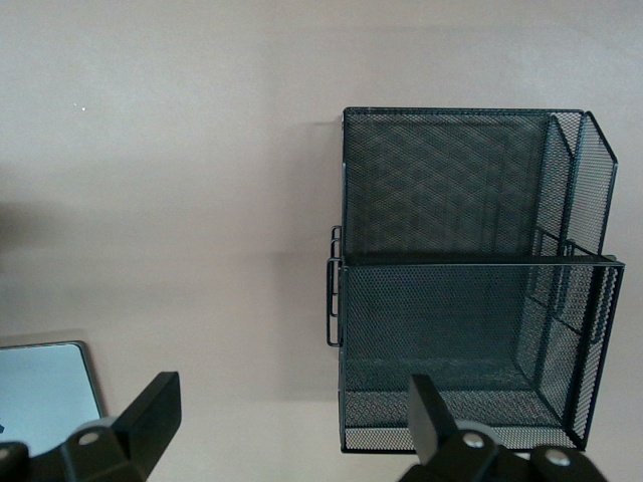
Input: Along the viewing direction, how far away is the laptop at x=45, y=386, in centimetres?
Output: 53.2 centimetres
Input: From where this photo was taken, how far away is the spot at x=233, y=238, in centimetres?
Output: 48.5 centimetres
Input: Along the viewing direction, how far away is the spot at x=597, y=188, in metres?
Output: 0.363 metres
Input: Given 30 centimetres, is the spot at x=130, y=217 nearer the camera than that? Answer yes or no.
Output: no
